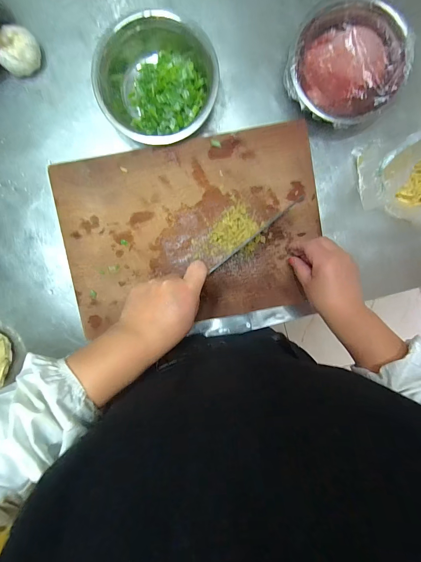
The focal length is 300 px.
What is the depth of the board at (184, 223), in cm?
47.0
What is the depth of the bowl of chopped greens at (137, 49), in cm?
43.8
